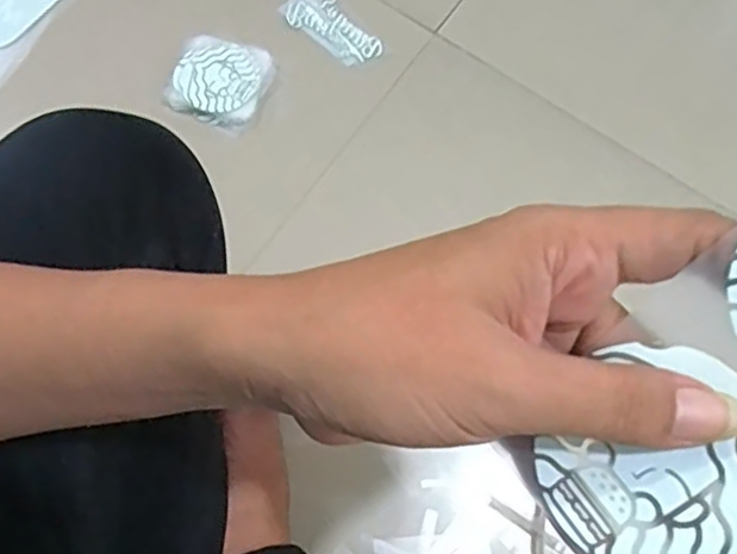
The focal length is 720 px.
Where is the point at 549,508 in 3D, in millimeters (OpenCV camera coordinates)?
(56, 72, 230)

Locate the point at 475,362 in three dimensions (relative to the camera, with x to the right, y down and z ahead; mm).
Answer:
(29, 24, 202)

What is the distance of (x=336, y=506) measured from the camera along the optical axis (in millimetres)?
566

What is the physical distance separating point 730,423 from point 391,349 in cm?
9.8

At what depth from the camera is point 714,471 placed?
0.217 m

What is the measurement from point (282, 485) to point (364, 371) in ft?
1.116

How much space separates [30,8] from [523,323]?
648 millimetres

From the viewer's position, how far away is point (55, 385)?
0.848 feet

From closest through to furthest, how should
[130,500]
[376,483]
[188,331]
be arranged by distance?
[188,331] < [130,500] < [376,483]

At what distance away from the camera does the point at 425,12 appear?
2.332 feet

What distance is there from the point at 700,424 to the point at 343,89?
52.5 cm

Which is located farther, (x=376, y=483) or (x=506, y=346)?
(x=376, y=483)

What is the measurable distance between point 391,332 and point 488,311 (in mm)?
29

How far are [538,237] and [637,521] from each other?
8.9 centimetres

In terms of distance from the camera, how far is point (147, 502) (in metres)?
0.401

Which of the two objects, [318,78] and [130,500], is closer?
[130,500]

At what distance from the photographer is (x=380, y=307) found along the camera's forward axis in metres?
0.208

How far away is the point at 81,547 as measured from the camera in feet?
1.239

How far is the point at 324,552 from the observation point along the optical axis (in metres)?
0.555

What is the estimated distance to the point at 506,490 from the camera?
577 millimetres

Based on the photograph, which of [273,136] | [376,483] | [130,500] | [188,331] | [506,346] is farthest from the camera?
[273,136]

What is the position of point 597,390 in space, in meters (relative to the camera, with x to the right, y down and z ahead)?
(0.062, 0.031, 0.202)

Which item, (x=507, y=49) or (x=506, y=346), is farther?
(x=507, y=49)
